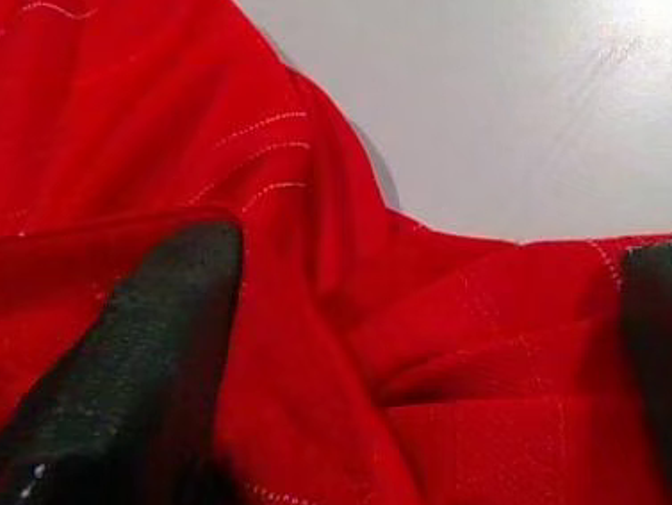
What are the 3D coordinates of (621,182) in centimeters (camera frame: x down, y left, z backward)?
(-1.2, -5.2, -12.8)

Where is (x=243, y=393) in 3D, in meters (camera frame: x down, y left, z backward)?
(0.018, 0.011, -0.092)

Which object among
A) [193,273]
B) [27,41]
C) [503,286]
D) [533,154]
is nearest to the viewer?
[193,273]

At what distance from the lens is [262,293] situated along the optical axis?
10.2cm

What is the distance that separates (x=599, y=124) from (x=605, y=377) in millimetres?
61

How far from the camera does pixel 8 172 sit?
14.7 cm

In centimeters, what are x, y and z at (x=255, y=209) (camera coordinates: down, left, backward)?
(-0.7, 1.3, -12.1)

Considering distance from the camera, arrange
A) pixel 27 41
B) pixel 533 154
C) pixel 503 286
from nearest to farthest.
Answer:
pixel 503 286 → pixel 533 154 → pixel 27 41

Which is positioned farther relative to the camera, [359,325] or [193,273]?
[359,325]

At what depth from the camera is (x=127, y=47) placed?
0.545 feet

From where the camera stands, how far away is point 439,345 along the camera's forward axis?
0.341ft

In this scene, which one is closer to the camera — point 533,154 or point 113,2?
point 533,154

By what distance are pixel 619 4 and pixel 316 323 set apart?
0.102 metres

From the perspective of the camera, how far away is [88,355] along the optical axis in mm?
68

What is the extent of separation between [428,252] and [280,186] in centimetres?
2.8

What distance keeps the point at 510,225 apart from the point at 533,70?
3.9 cm

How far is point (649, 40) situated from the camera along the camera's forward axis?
0.142 meters

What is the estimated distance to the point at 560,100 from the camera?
14.1 cm

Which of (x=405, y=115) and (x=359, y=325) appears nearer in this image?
(x=359, y=325)

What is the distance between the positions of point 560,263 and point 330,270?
37mm

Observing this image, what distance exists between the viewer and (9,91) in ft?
0.523

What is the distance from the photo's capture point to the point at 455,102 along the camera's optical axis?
0.485 feet

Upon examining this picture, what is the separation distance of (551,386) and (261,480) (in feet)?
0.128
